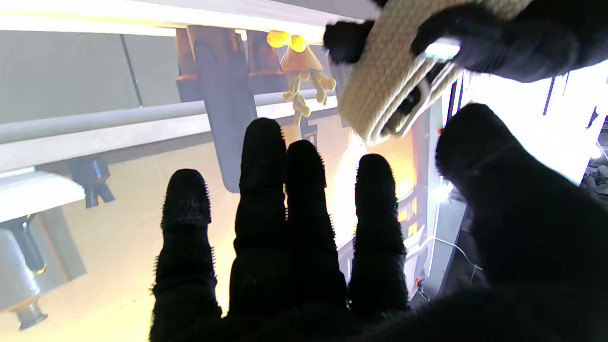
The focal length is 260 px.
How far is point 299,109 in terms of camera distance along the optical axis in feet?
1.697

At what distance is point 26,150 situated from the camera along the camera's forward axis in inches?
10.23

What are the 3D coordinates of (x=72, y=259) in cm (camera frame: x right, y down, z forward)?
(-26.4, 10.1, 29.2)

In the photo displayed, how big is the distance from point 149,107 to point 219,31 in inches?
6.18

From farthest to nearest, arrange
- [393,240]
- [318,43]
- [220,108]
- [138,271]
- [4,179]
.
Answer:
[318,43], [220,108], [138,271], [4,179], [393,240]

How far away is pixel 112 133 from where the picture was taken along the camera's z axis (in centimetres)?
30.9

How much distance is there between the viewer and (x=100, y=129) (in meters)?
0.301

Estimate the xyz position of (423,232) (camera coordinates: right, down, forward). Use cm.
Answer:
(51.7, 26.5, 111.5)

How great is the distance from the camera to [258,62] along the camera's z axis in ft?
1.448

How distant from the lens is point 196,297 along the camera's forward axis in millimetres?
91

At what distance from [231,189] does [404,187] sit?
2.344ft

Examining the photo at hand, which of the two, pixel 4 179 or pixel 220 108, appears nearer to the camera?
pixel 4 179

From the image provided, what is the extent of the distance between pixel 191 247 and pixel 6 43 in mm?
320

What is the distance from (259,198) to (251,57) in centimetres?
39.9

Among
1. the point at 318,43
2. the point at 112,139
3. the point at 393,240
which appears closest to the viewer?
the point at 393,240

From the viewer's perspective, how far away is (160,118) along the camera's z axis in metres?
0.344

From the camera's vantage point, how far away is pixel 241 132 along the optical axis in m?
0.429

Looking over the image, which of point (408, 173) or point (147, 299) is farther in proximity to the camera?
point (408, 173)

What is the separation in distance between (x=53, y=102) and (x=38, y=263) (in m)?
0.172

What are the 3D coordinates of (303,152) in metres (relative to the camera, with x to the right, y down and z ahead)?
(0.000, -0.008, 0.106)

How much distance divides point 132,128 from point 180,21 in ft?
0.521

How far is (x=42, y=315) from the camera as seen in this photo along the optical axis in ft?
0.914

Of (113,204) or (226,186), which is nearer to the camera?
(113,204)
